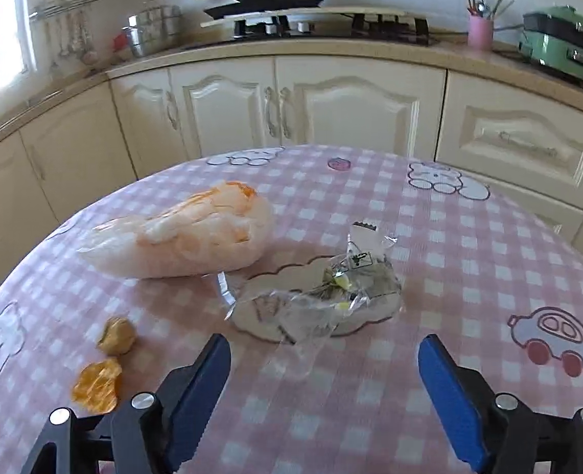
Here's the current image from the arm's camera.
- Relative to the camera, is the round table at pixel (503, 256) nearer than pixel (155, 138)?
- yep
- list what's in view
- crumpled clear wrapper, orange-white crumpled packaging, small brownish-yellow pieces, checked tablecloth, table, black gripper fingers, cream cabinets, countertop with items on it
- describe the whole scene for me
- A table with a checked cloth has crumpled plastic packaging and a couple of small brownish-yellow pieces on it. Black gripper fingers reach in from the bottom of the view. Behind the table are cream cabinets with a countertop running along the top.
